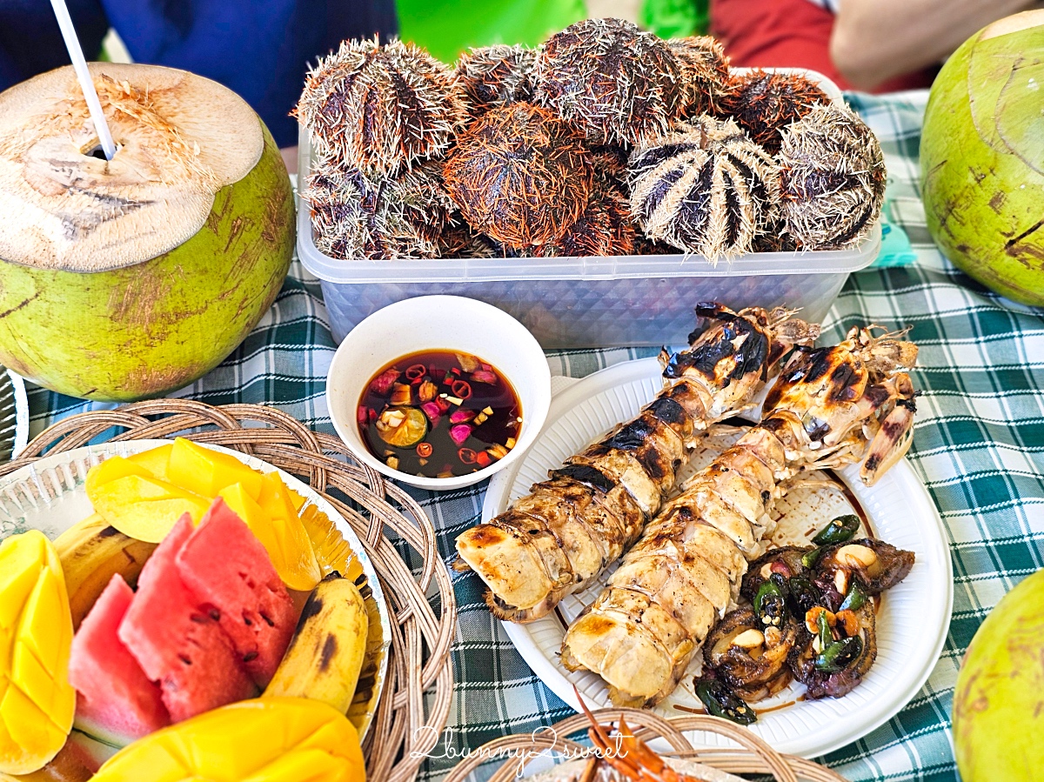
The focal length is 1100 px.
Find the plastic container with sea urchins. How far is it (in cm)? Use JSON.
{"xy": [585, 281], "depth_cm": 59.7}
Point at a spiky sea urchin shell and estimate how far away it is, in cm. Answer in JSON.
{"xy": [380, 105], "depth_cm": 55.5}
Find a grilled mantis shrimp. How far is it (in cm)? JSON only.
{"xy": [737, 509], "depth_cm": 55.5}
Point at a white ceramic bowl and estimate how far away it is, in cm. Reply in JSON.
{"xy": [438, 335], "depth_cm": 60.1}
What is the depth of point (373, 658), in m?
0.49
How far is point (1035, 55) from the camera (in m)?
0.61
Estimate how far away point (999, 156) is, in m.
0.62
